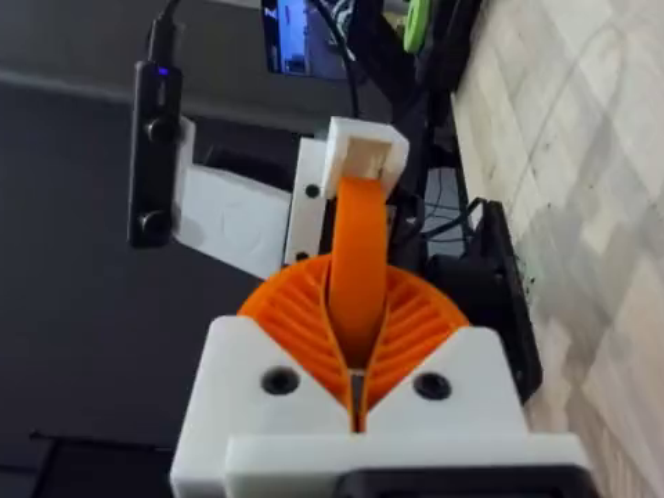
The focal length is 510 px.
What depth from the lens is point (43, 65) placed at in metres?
3.137

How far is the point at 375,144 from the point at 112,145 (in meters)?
3.106

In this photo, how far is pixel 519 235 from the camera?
0.450 m

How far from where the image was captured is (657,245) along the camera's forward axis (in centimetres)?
27.1

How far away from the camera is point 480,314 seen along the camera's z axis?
1.376 feet

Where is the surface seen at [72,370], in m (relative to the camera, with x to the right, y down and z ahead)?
(-1.096, 0.513, 2.168)

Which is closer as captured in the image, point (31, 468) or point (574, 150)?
point (574, 150)

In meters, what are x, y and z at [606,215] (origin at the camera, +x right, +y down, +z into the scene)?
(0.177, -0.022, 0.322)

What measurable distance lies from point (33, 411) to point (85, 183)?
127.2 centimetres

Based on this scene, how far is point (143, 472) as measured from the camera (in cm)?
169.5

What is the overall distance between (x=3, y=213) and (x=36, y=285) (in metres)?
0.532

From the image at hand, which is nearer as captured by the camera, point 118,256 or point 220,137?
point 118,256

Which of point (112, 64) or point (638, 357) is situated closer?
point (638, 357)

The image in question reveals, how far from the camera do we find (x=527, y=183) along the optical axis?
17.58 inches

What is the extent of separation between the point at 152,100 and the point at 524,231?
31.5 cm

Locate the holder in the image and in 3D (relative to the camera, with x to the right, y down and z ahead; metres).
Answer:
(361, 152), at (0.014, -0.044, 0.231)

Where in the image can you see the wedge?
[358, 277]

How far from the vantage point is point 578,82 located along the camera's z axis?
1.256 ft

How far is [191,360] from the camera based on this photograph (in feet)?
7.294
